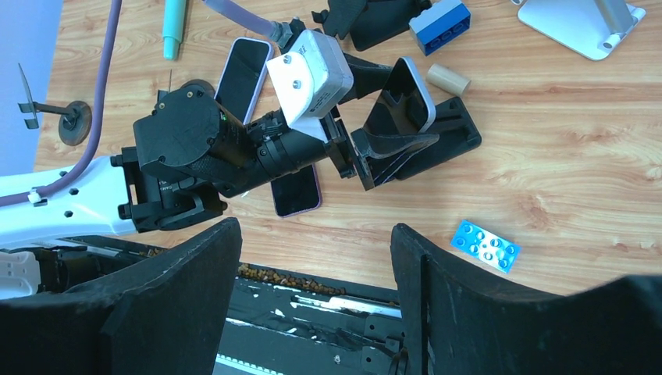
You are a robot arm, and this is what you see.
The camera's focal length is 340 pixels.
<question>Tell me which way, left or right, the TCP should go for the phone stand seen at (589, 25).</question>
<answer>Right.</answer>
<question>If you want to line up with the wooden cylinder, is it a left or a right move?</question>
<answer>Right.</answer>
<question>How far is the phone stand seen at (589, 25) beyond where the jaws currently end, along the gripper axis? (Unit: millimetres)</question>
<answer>~296 mm.</answer>
